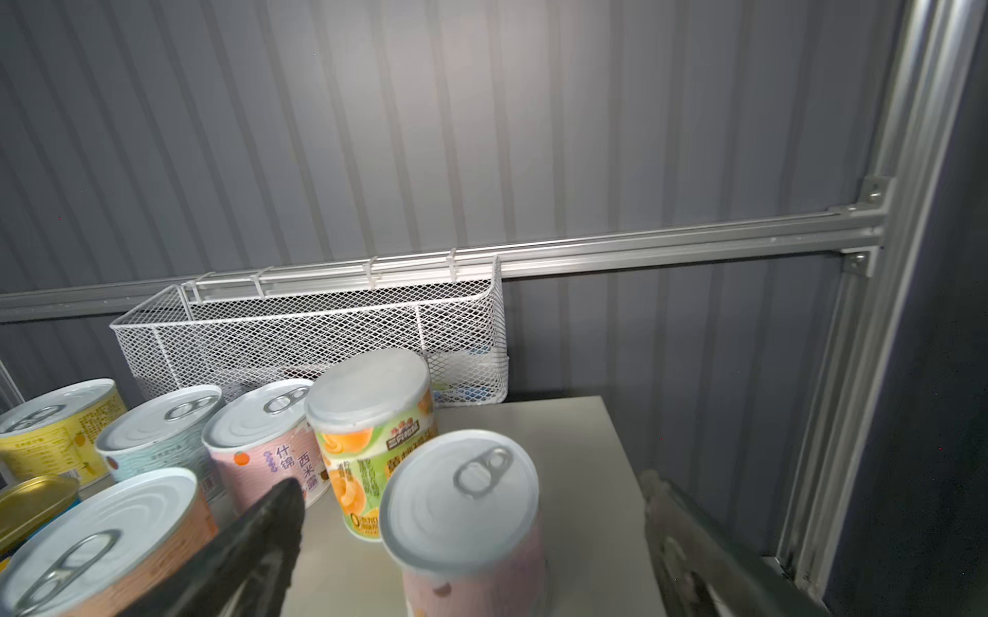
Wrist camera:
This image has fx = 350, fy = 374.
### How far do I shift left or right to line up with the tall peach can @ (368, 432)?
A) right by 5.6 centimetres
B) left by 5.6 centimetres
B

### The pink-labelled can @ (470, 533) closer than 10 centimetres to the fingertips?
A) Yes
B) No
A

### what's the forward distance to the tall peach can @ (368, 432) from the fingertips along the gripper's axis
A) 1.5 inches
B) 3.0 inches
B

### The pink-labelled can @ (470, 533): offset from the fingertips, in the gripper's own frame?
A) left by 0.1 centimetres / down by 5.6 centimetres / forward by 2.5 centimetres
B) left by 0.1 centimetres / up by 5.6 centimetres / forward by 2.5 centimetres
A

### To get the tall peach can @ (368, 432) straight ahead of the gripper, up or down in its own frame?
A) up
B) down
B

